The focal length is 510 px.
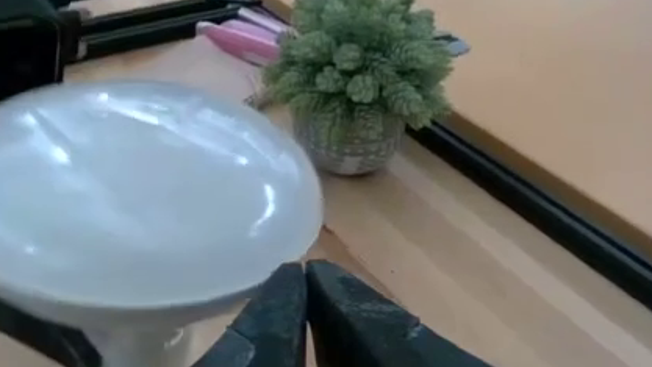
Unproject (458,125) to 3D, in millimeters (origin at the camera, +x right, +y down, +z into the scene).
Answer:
(134, -59, 553)

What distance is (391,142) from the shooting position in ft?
1.388

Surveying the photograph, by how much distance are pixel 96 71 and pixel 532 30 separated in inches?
22.55

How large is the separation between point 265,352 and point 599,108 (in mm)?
605

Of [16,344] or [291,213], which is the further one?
[16,344]

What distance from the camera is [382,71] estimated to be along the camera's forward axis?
37.3cm

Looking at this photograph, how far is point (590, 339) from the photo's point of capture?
0.342 meters

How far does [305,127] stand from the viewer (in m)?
0.410

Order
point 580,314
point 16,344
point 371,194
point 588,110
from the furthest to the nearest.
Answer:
point 588,110
point 371,194
point 580,314
point 16,344

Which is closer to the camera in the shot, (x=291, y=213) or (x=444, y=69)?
(x=291, y=213)

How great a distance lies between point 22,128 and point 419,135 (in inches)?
15.93

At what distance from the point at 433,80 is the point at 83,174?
0.311m

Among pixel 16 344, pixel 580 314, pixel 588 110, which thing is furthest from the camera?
pixel 588 110

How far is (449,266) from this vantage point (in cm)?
37.8

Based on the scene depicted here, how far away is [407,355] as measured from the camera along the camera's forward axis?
6.7 centimetres

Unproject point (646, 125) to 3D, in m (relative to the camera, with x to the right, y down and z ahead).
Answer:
(0.319, -0.057, 0.563)

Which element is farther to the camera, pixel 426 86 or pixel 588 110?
pixel 588 110

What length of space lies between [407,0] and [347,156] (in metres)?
0.126

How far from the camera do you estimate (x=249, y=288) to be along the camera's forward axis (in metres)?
0.116

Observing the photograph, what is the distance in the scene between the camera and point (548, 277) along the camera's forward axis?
0.379 meters

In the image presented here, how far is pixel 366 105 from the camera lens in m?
0.373

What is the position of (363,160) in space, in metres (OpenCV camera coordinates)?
(0.028, -0.019, 0.418)

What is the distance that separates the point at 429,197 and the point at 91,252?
35.2cm
